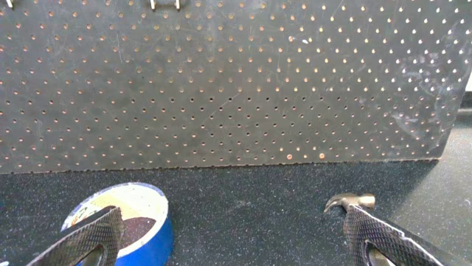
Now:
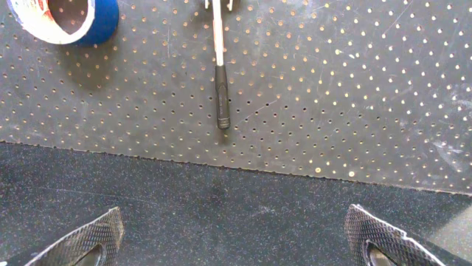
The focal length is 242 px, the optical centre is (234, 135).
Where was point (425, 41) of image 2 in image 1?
[370, 19]
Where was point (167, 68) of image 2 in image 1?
[121, 74]
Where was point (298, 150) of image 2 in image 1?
[267, 140]
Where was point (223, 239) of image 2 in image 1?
[200, 240]
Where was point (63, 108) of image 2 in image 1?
[14, 130]
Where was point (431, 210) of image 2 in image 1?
[397, 179]
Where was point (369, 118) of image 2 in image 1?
[330, 100]
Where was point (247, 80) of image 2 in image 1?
[206, 77]
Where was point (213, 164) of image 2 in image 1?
[185, 166]
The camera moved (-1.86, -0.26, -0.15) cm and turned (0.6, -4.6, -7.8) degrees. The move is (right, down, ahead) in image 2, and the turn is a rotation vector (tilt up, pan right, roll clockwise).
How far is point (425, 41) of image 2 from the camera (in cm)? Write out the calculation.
Same point in image 1: (370, 19)
Lens distortion: small
With the camera's turn undone = (370, 19) rotated by (-0.6, 4.6, 7.8) degrees = (411, 38)
Disparity in x = 411 - 425 = -14 px
Pixels from centre = 411 - 234 = 177 px
Depth = (focal length · move right - pixels from centre · move ahead) / disparity = (242 · (-1.86) - 177 · (-0.15)) / (-14) = (-450.12 - (-26.55)) / (-14) = -423.57 / (-14) = 30.3 cm
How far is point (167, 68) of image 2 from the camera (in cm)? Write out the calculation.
Same point in image 1: (121, 74)
Lens distortion: small
With the camera's turn undone = (121, 74) rotated by (-0.6, 4.6, 7.8) degrees = (153, 66)
Disparity in x = 153 - 167 = -14 px
Pixels from centre = 153 - 234 = -81 px
Depth = (focal length · move right - pixels from centre · move ahead) / disparity = (242 · (-1.86) - (-81) · (-0.15)) / (-14) = (-450.12 - 12.15) / (-14) = -462.27 / (-14) = 33.0 cm
